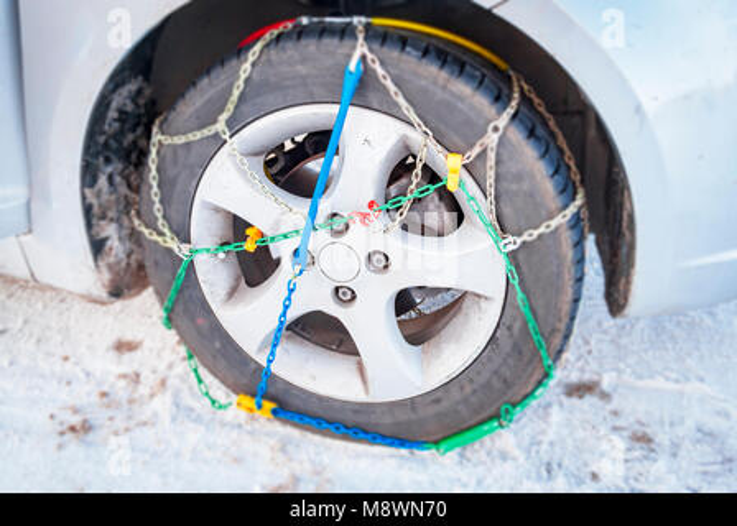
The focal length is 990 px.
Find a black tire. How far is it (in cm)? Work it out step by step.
Pixel: (458, 127)
Edges: (208, 74), (563, 347)
Apparent size = sqrt((563 - 208)^2 + (347 - 74)^2) = 448 px
Real size ≈ 56.7 cm
Depth = focal length * real size / apparent size = 990 * 56.7 / 448 = 125.3 cm
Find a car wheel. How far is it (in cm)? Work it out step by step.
Pixel: (366, 281)
Edges: (181, 97), (543, 370)
Apparent size = sqrt((543 - 181)^2 + (370 - 97)^2) = 453 px
Real size ≈ 60.0 cm
Depth = focal length * real size / apparent size = 990 * 60.0 / 453 = 131.1 cm
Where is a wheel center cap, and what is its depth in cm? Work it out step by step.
Pixel: (339, 262)
Edges: (319, 252), (357, 273)
Apparent size = sqrt((357 - 319)^2 + (273 - 252)^2) = 43 px
Real size ≈ 5.7 cm
Depth = focal length * real size / apparent size = 990 * 5.7 / 43 = 131.2 cm
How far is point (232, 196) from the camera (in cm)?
130.6
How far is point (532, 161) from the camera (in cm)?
120.3
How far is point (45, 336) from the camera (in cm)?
163.8
